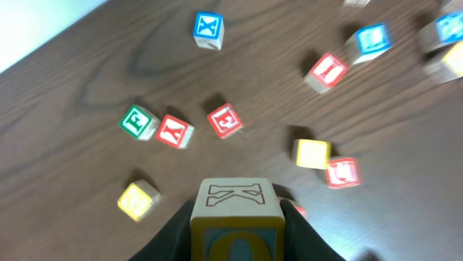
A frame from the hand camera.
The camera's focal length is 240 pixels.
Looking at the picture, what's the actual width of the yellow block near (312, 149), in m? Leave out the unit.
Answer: 0.036
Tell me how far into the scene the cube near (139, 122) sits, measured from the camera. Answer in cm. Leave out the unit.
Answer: 27.5
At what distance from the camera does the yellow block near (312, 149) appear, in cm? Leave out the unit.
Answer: 26.3
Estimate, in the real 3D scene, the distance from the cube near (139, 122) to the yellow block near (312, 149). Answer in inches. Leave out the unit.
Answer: 8.0
